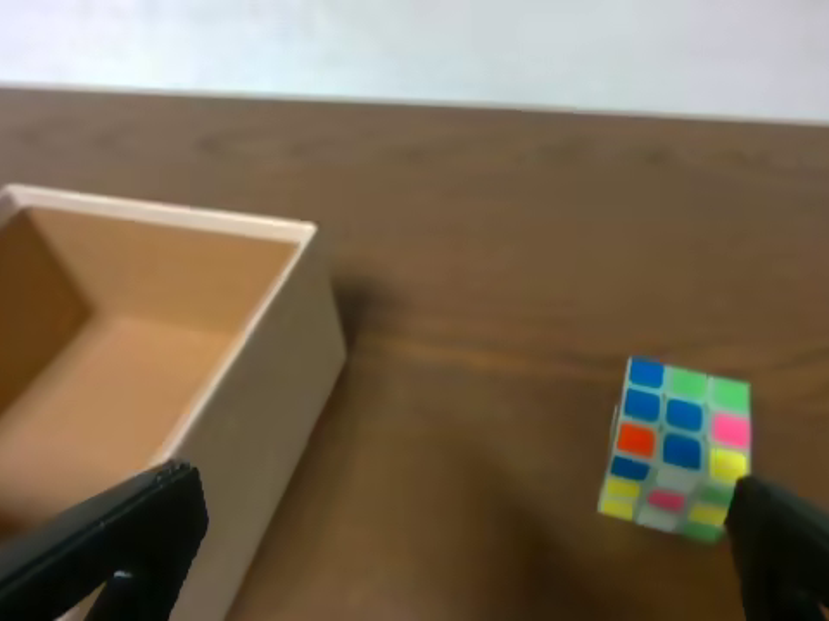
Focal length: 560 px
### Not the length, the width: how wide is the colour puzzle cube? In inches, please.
I'd put it at 2.2 inches.

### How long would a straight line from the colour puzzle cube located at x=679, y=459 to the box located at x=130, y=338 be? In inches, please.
It's about 13.0 inches.

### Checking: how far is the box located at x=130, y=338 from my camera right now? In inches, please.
About 14.1 inches from the camera.

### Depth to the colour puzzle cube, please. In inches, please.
The camera is 9.2 inches from the colour puzzle cube.

